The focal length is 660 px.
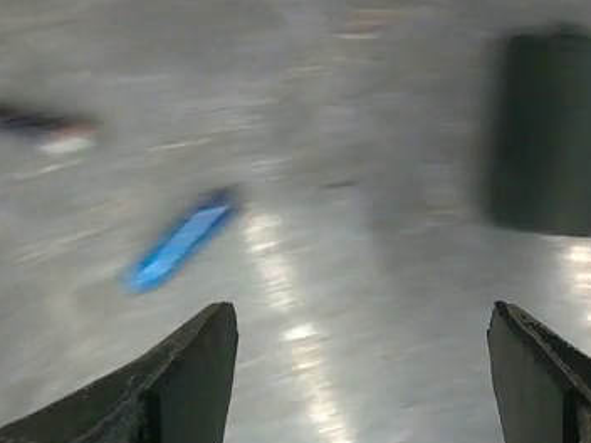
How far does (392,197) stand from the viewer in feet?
0.684

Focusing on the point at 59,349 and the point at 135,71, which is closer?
the point at 135,71

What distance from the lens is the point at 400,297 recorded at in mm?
213

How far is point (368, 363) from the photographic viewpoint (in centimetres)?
22.0

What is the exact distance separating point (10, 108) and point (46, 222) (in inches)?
1.62

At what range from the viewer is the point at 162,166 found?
0.750 ft

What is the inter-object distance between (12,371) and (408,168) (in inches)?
6.70

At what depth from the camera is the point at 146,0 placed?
220 mm

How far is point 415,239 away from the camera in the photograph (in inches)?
8.21

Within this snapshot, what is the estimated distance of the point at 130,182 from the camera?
0.764ft

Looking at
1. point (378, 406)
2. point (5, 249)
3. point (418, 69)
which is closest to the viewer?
point (418, 69)

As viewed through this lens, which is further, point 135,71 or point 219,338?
point 135,71

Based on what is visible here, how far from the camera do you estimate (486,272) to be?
204 millimetres

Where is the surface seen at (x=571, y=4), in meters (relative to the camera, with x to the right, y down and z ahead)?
(0.080, -0.063, 0.184)

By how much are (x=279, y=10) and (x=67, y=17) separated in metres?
0.073

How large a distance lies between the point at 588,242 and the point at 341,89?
0.296ft

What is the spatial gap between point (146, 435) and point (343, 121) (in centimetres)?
13.5

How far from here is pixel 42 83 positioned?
9.26 inches

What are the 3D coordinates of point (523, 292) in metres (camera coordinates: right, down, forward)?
(0.072, 0.023, 0.202)

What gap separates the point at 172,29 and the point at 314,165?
64mm

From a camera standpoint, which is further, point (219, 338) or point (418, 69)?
point (418, 69)

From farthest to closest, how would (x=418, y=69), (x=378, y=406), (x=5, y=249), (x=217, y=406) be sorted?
(x=5, y=249)
(x=378, y=406)
(x=418, y=69)
(x=217, y=406)

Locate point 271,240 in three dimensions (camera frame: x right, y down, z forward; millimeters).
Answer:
(-8, 7, 222)
